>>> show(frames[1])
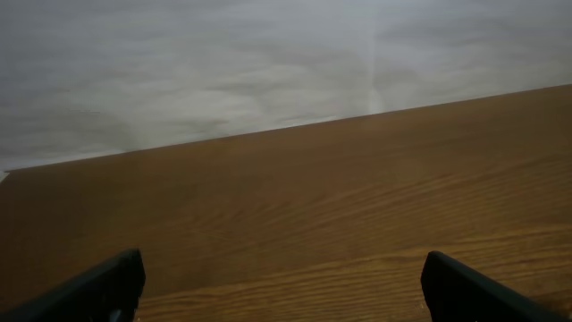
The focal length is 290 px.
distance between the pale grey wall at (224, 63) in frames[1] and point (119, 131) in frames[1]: 0.27 meters
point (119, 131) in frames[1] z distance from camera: 0.61 meters
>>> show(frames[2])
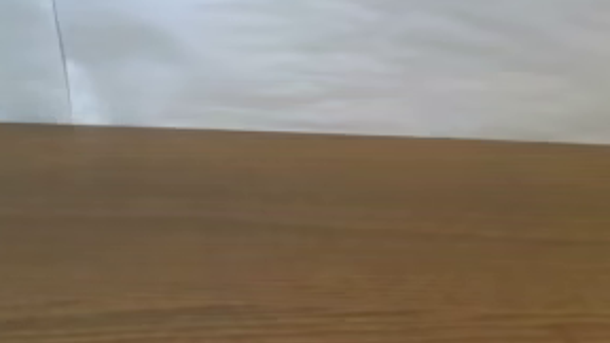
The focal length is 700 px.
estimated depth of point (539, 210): 0.52 meters
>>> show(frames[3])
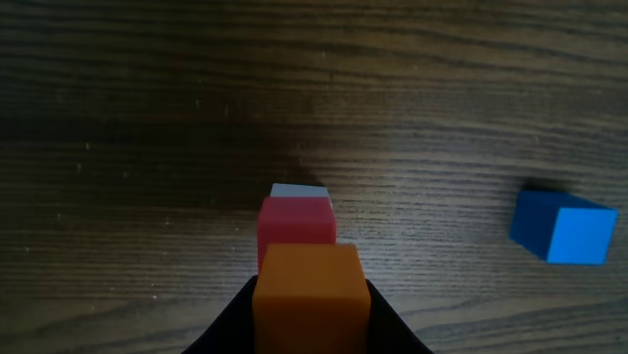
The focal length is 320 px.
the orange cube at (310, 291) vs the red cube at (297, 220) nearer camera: The orange cube
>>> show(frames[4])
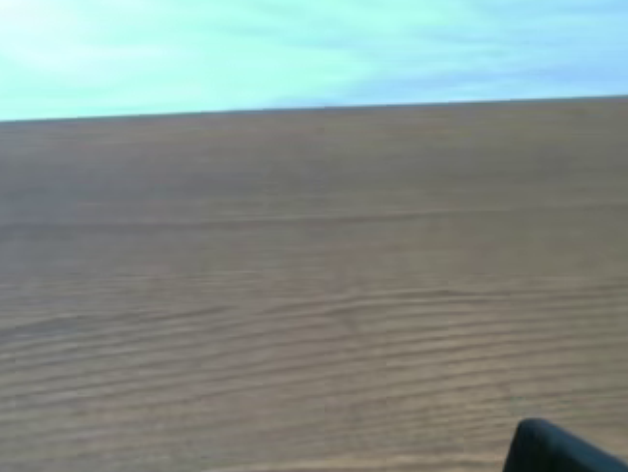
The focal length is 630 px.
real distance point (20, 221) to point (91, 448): 0.22 meters
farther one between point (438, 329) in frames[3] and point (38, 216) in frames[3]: Point (438, 329) in frames[3]
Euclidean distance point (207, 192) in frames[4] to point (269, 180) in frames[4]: 0.06 meters
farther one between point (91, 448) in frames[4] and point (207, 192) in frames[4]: Point (207, 192) in frames[4]
